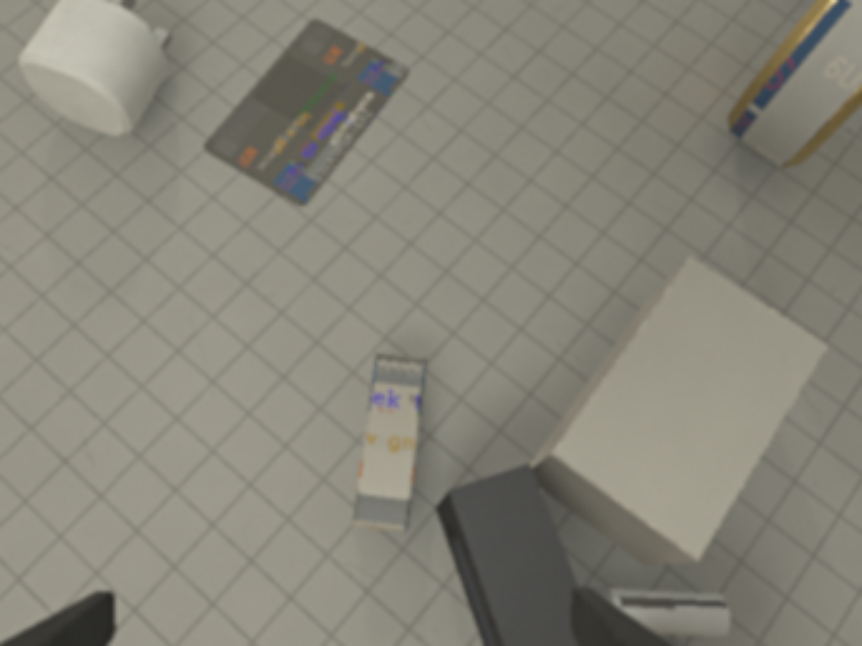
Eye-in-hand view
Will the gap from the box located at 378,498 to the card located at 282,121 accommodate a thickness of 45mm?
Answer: yes
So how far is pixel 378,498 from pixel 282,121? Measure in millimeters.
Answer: 172mm
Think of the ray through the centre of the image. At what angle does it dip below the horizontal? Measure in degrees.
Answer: 68 deg
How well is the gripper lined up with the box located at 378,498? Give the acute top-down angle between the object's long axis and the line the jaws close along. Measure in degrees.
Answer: 82 deg
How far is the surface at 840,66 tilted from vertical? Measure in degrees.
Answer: 35 deg
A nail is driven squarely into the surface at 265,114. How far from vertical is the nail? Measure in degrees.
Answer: 0 deg
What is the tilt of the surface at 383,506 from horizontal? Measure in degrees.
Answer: 0 deg
